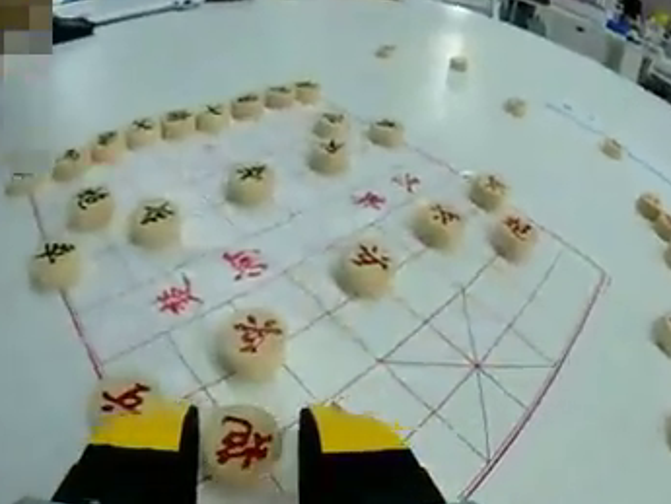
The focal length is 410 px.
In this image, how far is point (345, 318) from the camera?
0.578 ft

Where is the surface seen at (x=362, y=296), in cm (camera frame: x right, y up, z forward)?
(1.3, -2.0, 18.6)

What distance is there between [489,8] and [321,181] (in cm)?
277.9

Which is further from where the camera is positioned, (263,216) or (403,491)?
(263,216)

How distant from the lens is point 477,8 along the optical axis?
89.73 inches

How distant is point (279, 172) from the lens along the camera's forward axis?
25.1 cm

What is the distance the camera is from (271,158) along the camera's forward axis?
26.2 centimetres

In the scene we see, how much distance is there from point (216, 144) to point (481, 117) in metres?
0.250

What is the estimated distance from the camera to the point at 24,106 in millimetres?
297

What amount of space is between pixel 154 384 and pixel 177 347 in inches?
1.05

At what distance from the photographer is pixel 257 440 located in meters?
0.118

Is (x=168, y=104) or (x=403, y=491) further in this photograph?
(x=168, y=104)

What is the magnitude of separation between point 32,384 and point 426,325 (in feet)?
0.551

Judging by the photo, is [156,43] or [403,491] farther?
[156,43]

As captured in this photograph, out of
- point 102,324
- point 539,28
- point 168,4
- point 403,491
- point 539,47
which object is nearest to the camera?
point 403,491

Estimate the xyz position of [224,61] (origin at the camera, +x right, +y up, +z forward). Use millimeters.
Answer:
(-116, 211, 407)

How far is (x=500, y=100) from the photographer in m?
0.415

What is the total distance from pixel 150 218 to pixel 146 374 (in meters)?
0.082

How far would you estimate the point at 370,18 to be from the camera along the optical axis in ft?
2.216

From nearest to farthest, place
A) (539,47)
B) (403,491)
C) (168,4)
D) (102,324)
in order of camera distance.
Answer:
(403,491), (102,324), (168,4), (539,47)

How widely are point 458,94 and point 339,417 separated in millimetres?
389

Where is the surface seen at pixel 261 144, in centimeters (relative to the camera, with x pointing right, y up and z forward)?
(-5.0, 7.4, 27.4)

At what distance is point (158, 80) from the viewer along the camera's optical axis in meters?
0.354
